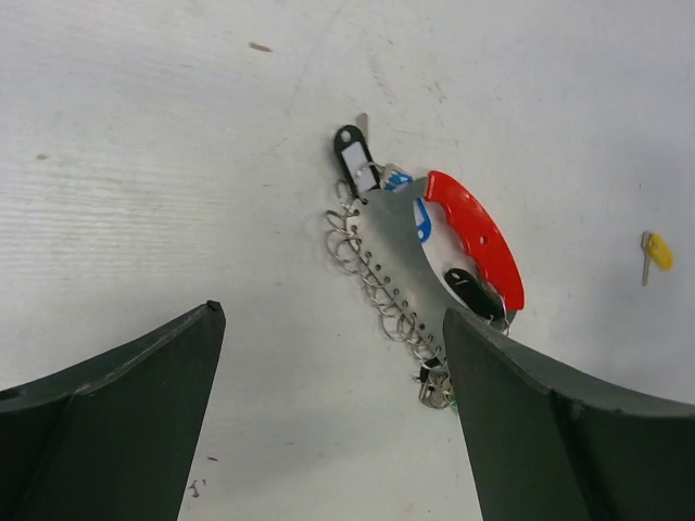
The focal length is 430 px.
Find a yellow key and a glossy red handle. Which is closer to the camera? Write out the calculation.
Yellow key: at (657, 249), depth ≈ 41.4 cm
Glossy red handle: at (485, 246), depth ≈ 28.5 cm
Comparison: 28.5 < 41.4
Closer to the camera: glossy red handle
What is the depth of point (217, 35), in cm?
22.5
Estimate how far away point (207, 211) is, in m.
0.221
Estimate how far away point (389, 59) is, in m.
0.276
